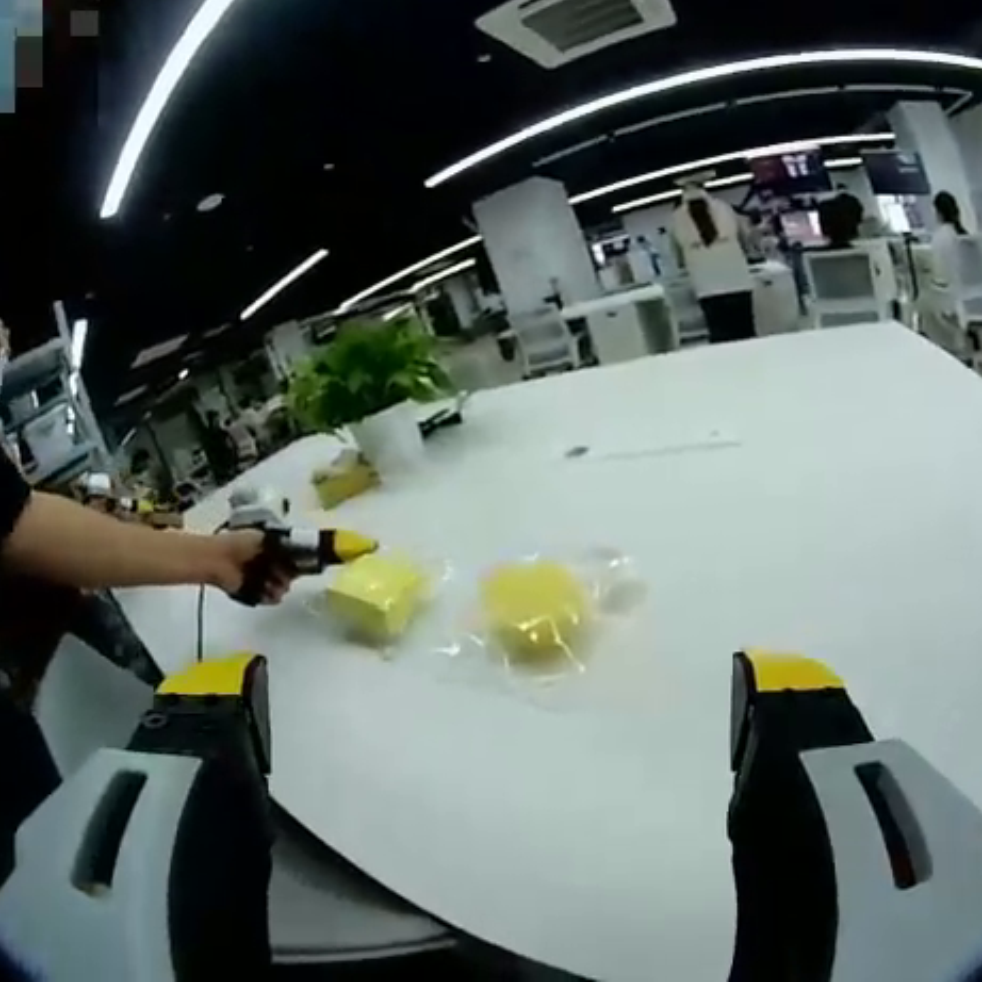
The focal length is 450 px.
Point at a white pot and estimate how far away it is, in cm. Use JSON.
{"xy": [390, 450], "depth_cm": 91.4}
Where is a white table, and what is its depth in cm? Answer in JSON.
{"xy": [838, 514], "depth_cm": 32.0}
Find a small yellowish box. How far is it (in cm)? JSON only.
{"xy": [344, 476], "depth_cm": 84.9}
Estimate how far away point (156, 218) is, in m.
2.322
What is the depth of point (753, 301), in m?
2.346
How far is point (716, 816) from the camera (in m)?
0.155
